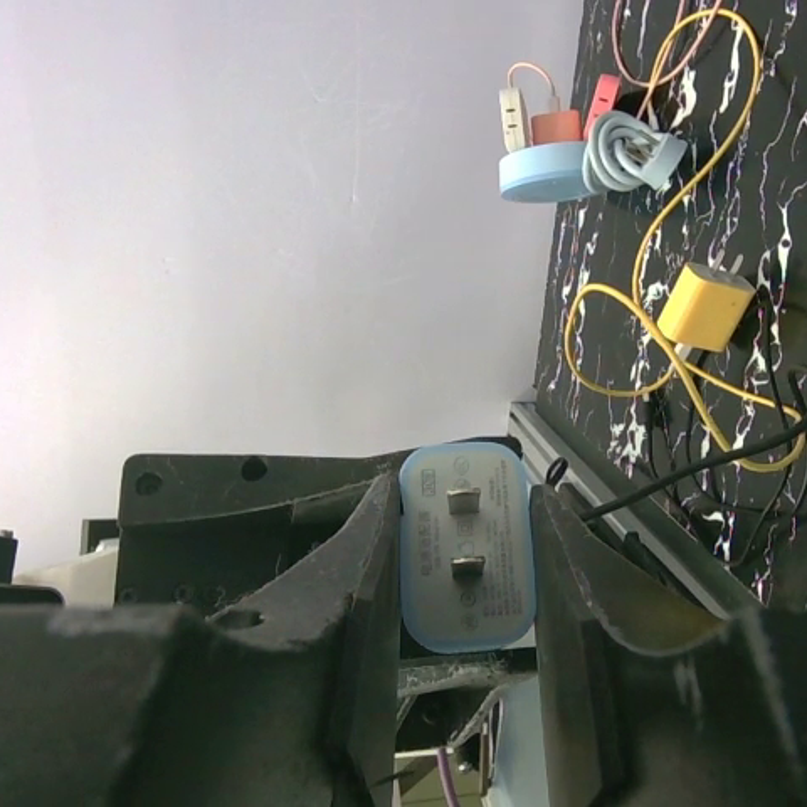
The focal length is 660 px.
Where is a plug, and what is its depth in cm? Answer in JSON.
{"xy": [513, 110], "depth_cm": 53.7}
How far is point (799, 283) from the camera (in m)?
0.356
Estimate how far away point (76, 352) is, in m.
0.711
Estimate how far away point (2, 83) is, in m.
0.615
